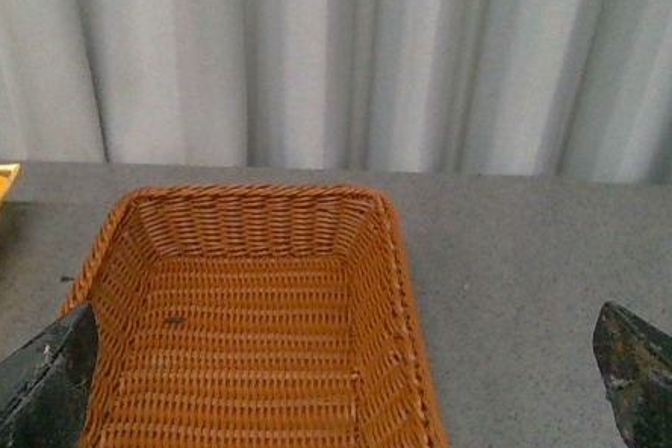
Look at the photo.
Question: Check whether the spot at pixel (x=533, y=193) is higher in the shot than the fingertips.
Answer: Yes.

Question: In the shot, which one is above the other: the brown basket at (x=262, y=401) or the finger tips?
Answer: In the shot, the finger tips are above the brown basket at (x=262, y=401).

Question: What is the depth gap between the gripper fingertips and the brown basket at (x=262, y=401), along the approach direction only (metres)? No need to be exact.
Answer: Estimated 0.21 m.

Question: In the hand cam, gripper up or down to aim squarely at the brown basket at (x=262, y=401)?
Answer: Down.

